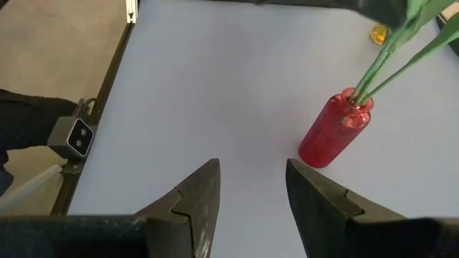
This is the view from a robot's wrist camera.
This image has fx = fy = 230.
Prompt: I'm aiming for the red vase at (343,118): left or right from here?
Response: right

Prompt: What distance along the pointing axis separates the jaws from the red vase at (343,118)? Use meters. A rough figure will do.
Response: 0.15 m

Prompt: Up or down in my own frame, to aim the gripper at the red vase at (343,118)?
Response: down

